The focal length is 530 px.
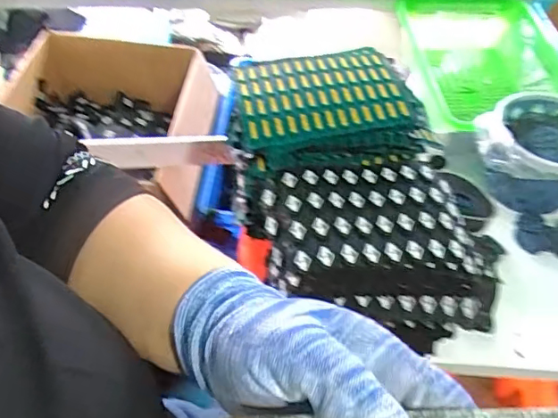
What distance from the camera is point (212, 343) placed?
24.6 cm

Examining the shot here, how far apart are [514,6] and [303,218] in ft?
2.596

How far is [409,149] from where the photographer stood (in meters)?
0.627

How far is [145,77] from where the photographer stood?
1.261 m

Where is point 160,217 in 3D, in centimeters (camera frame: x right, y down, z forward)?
(-7.1, 0.5, 32.8)

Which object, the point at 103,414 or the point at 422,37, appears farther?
the point at 422,37

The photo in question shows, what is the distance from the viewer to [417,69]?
50.99 inches

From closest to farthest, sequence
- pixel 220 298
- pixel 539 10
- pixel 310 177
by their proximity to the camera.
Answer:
pixel 220 298 < pixel 310 177 < pixel 539 10

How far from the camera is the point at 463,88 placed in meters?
1.078

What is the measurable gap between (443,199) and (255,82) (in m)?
0.268

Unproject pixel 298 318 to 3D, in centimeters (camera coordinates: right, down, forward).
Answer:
(0.8, 4.4, 21.9)

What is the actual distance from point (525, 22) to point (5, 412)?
1.168 metres

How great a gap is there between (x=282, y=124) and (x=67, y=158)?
0.297 m

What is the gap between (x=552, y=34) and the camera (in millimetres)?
1094

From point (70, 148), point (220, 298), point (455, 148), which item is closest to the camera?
point (220, 298)

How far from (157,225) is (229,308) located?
9.3cm

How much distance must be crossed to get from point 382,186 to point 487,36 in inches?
28.76

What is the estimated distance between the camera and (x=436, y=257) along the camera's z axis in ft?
1.736

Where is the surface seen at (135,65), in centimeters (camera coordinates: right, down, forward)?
(-33.2, -33.4, 125.4)

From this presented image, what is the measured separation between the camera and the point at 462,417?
0.199 m

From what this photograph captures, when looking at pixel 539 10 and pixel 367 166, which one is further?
pixel 539 10

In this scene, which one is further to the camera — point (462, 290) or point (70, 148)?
point (462, 290)

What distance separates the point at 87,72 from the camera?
132.0cm
